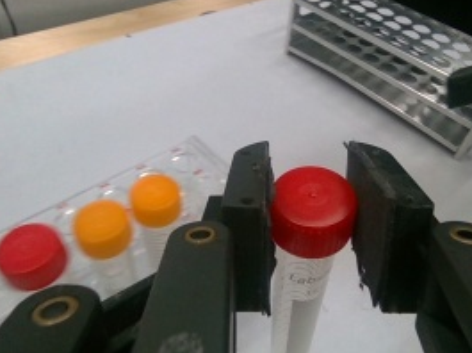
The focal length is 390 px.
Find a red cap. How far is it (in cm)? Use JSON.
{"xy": [314, 202], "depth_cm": 9.6}
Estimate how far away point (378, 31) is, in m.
0.40
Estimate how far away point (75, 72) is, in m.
0.41
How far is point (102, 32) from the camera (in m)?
0.51
